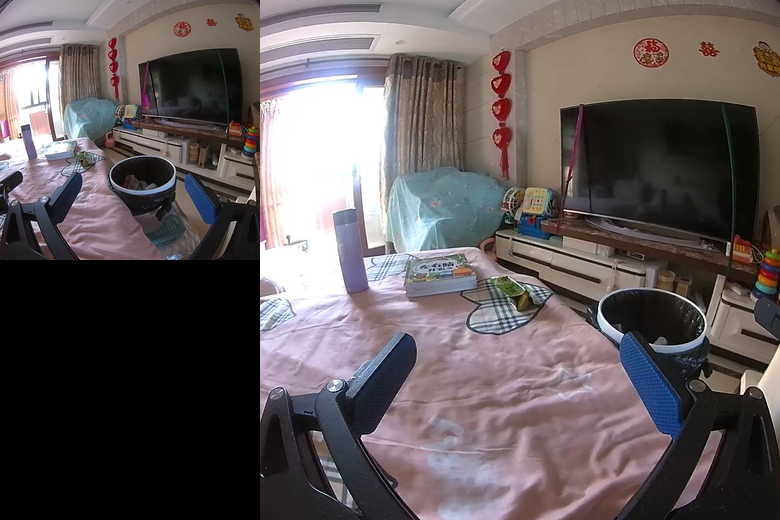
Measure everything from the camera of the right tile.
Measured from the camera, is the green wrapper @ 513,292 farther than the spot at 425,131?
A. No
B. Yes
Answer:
A. No
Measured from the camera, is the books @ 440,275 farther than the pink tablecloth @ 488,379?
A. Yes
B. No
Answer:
A. Yes
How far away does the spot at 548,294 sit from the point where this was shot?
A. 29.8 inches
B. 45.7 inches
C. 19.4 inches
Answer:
C. 19.4 inches
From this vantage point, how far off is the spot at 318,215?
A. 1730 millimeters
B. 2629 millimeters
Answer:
B. 2629 millimeters
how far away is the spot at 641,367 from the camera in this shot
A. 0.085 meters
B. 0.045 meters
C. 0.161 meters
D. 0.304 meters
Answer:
A. 0.085 meters
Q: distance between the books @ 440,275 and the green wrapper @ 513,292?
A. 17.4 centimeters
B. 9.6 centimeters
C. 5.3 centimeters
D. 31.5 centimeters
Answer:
A. 17.4 centimeters
